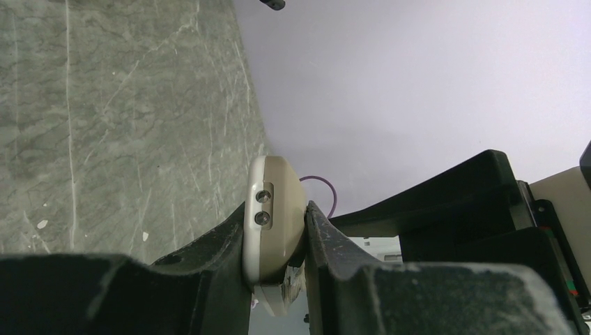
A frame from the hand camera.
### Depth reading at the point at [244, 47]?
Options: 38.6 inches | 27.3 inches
27.3 inches

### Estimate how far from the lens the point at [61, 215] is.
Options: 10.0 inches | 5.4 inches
10.0 inches

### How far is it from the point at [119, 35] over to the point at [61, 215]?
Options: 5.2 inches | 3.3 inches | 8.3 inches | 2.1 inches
8.3 inches

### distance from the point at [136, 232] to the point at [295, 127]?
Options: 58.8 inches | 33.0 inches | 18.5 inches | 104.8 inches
18.5 inches

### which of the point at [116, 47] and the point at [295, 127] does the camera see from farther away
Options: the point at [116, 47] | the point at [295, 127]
the point at [295, 127]

